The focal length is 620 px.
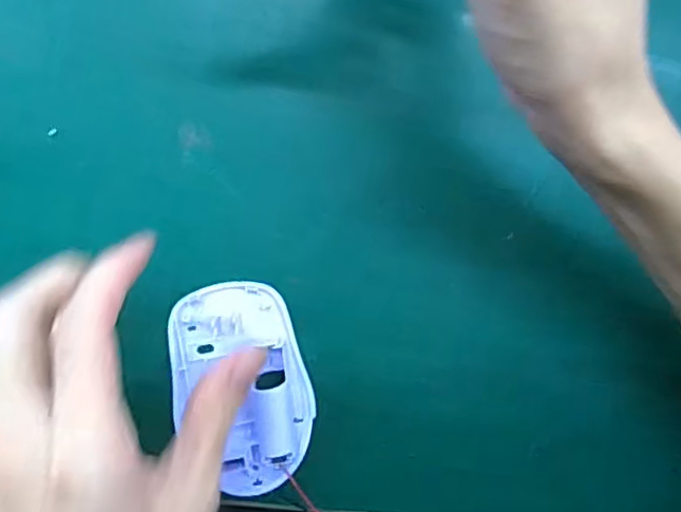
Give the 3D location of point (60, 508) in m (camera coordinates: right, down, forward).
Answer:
(-0.085, 0.077, 0.209)

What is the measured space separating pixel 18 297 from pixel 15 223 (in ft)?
0.297

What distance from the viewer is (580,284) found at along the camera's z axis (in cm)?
31.0

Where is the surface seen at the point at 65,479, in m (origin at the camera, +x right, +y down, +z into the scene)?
(-0.082, 0.067, 0.207)

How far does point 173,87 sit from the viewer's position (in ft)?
0.953

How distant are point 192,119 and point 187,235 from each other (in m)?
0.054

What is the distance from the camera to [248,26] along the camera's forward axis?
28.9 cm

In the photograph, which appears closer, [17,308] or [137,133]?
[17,308]

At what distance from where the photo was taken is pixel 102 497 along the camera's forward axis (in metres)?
0.210

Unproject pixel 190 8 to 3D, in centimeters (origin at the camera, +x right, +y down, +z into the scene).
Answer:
(-6.7, -11.3, 28.4)

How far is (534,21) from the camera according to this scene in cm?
14.5

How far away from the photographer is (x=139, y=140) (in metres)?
0.294

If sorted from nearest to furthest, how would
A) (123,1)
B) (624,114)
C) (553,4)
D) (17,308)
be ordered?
(553,4) → (624,114) → (17,308) → (123,1)

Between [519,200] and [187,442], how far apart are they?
18.3cm

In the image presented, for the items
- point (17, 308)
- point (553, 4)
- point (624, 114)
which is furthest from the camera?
point (17, 308)

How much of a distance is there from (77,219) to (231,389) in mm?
116

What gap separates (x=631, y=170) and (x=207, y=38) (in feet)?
0.652

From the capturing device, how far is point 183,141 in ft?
0.969

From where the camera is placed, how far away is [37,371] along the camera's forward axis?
21.9 centimetres

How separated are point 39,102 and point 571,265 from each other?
0.867ft

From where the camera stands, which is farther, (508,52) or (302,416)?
(302,416)

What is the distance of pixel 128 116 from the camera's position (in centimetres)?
29.3

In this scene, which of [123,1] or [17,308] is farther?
[123,1]
